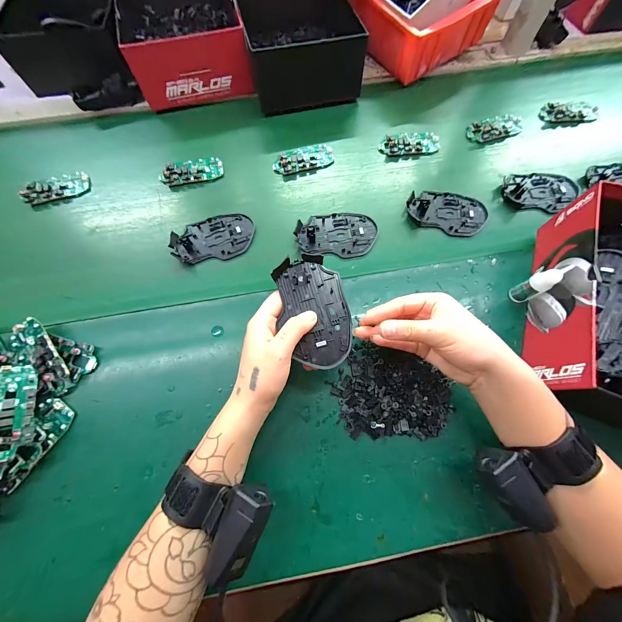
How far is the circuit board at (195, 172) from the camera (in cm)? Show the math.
Edge pixels: (158, 177), (223, 167)
True span ≈ 10.5 cm
Apparent span = √((223 − 158)² + (177 − 167)²) = 66 px
Focal length ≈ 270 px
Distance from the camera = focal length × true span ÷ apparent span = 270 × 10.5 ÷ 66 = 43.0 cm
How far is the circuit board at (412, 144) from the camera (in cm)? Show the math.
Edge pixels: (378, 146), (439, 143)
True span ≈ 10.2 cm
Apparent span = √((439 − 378)² + (146 − 143)²) = 61 px
Distance from the camera = focal length × true span ÷ apparent span = 270 × 10.2 ÷ 61 = 45.1 cm
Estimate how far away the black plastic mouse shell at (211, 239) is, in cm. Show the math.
Edge pixels: (168, 246), (254, 225)
True span ≈ 12.7 cm
Apparent span = √((254 − 168)² + (246 − 225)²) = 89 px
Distance from the camera = focal length × true span ÷ apparent span = 270 × 12.7 ÷ 89 = 38.5 cm
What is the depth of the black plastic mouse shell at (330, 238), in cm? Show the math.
Edge pixels: (293, 233), (377, 233)
True span ≈ 12.0 cm
Apparent span = 377 − 293 = 84 px
Distance from the camera = focal length × true span ÷ apparent span = 270 × 12.0 ÷ 84 = 38.6 cm
